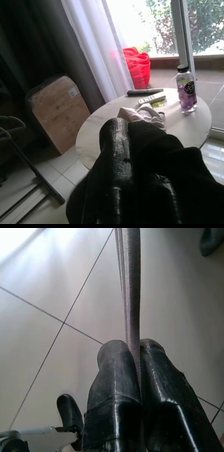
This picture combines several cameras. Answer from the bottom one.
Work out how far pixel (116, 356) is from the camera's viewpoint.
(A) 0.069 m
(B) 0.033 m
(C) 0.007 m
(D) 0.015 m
(A)
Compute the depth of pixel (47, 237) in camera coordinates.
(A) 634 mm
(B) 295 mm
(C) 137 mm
(A)
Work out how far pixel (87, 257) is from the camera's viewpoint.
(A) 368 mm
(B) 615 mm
(B)
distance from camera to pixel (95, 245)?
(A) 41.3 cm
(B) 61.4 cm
(B)
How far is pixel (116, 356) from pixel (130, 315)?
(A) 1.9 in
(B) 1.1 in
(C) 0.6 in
(C)
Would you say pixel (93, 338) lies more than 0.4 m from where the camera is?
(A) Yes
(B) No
(A)
